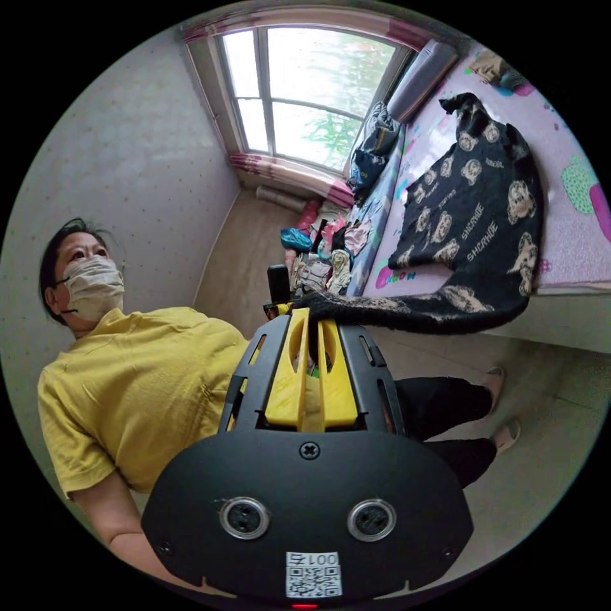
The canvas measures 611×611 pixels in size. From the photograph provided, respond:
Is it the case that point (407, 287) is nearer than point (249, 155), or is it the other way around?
point (407, 287)

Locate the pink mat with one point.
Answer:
(573, 241)

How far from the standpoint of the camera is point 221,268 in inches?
139.81

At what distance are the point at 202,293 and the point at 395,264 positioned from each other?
12.613ft

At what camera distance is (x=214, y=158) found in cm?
218.1

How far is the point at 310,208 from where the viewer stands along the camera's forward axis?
3144 mm

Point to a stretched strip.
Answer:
[414,312]

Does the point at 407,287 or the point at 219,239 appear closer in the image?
the point at 407,287

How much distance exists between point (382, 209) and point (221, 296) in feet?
11.103

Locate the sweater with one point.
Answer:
(477, 203)

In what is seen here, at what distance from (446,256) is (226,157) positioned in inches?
151.18

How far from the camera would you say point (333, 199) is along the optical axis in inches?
106.72

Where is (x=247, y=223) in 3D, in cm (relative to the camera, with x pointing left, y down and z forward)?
(122.3, -187.2, 355.5)

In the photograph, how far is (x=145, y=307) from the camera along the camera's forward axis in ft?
7.217

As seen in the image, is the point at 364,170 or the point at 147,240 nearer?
the point at 364,170

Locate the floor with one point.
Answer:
[503, 408]

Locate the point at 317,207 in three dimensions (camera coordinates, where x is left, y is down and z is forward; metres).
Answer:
(-0.254, -1.944, 3.114)

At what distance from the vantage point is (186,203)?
2.234 metres

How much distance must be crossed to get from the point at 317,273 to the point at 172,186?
2460 millimetres

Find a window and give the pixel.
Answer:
(299, 89)

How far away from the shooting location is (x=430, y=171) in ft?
1.834

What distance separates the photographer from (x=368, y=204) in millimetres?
1415
